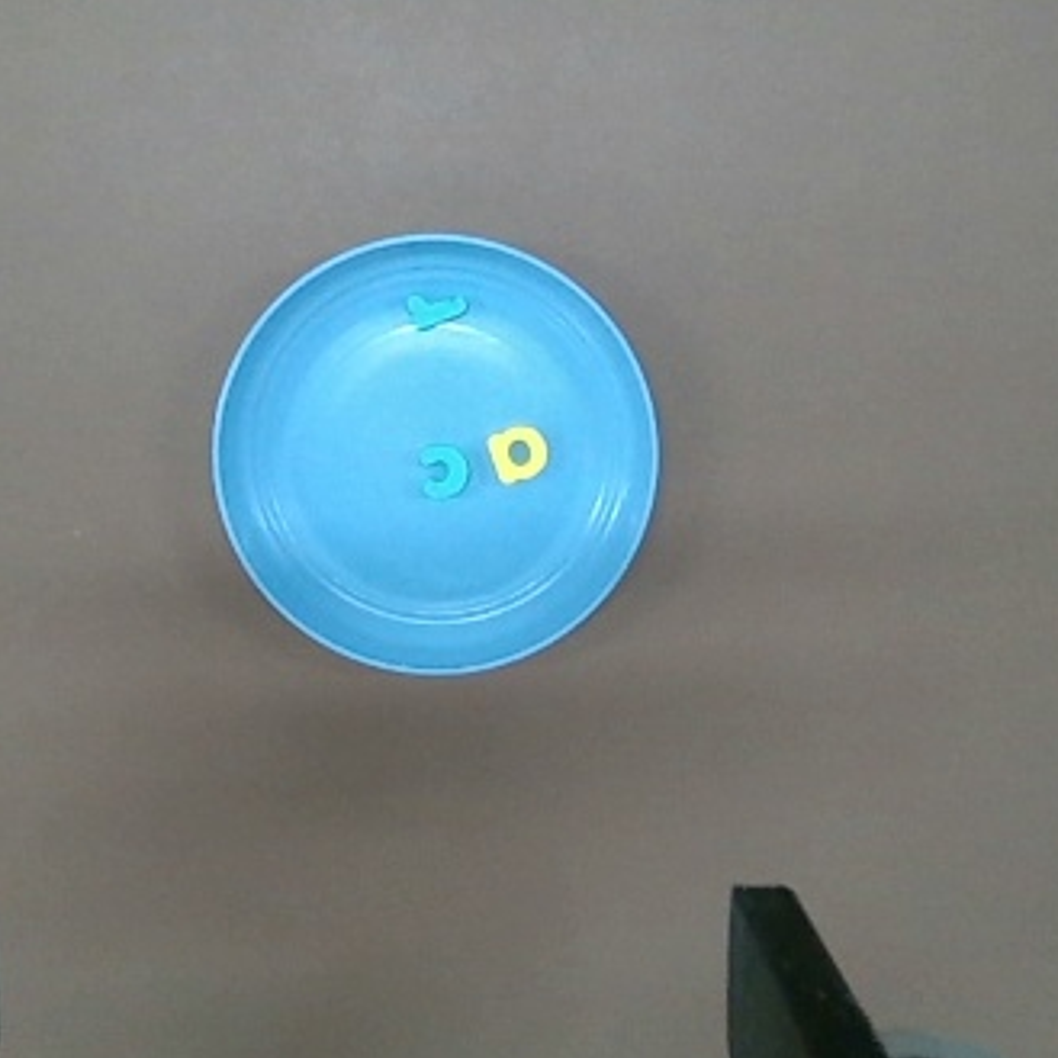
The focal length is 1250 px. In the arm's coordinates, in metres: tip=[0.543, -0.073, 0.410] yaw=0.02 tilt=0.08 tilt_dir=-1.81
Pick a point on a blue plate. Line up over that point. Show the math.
Blue plate: pixel (438, 451)
Where the gripper would land: (439, 433)
Offset right in the picture ≈ -0.001 m
Offset up in the picture ≈ -0.008 m
Picture right, in the arm's axes = (cos(yaw), sin(yaw)) = (cos(0.02), sin(0.02)) = (1.000, 0.020)
Picture up, in the arm's axes = (-sin(yaw), cos(yaw)) = (-0.020, 1.000)
Move = offset right · picture right + offset up · picture up = -0.001 · (1.000, 0.020) + (-0.008) · (-0.020, 1.000) = (-0.001, -0.008) m
Goal = tip + move = (0.543, -0.073) + (-0.001, -0.008) = (0.542, -0.081) m
Distance to move = √((-0.001)² + (-0.008)²) = 0.008 m
Lined up to begin with (within 0.02 m)? 0.008 < 0.02, so yes
